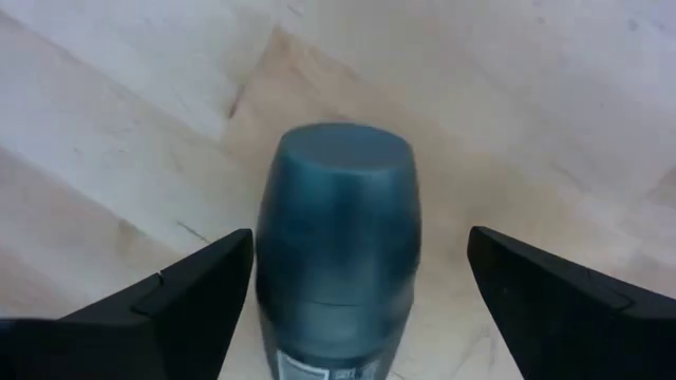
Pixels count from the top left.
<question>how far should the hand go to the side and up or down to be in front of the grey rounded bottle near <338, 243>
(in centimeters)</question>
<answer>1.0 cm to the left, 1.7 cm up</answer>
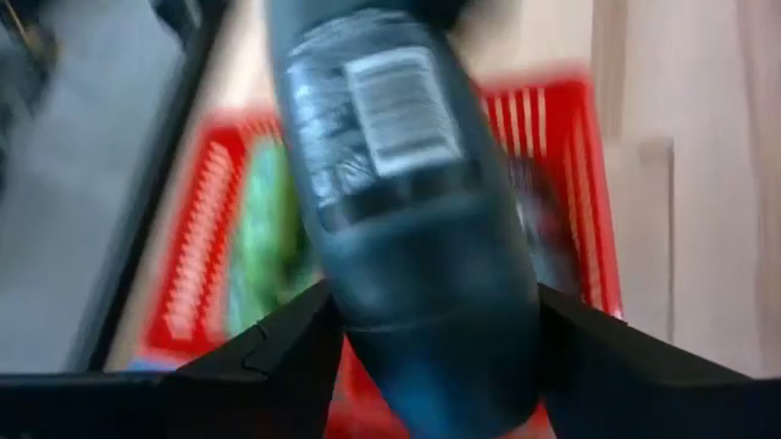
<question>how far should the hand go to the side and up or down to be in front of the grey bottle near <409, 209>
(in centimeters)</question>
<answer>0.7 cm to the left, 3.2 cm up</answer>
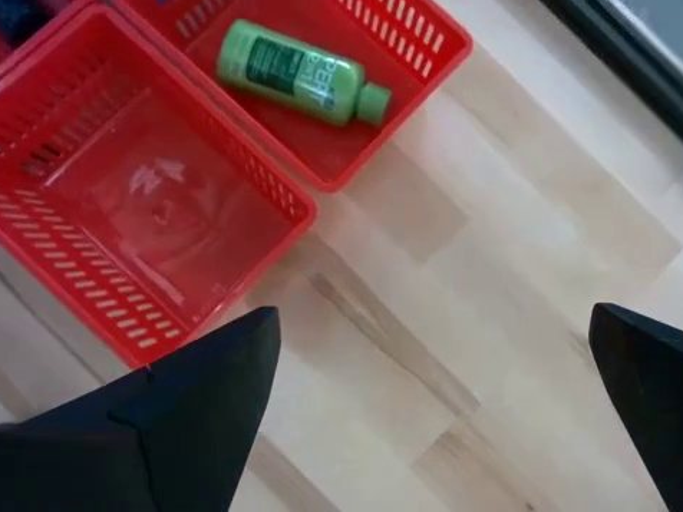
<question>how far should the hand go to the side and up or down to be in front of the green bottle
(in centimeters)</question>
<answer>6.9 cm to the left, 6.1 cm up</answer>
